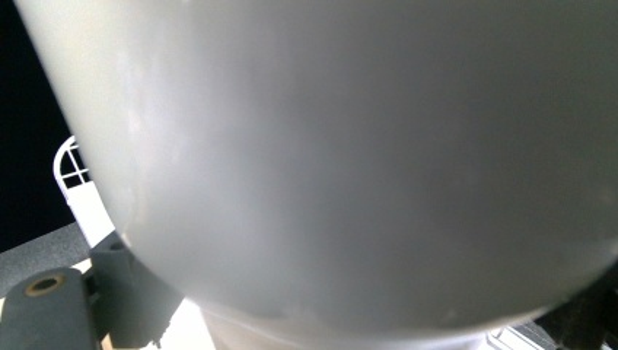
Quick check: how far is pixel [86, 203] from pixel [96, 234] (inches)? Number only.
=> 2.0
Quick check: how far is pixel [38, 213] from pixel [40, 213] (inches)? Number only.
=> 0.2
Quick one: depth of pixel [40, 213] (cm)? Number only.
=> 113.8
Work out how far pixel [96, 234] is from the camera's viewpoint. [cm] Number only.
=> 24.9
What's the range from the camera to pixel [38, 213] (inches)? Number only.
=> 44.6
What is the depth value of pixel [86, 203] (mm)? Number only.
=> 282
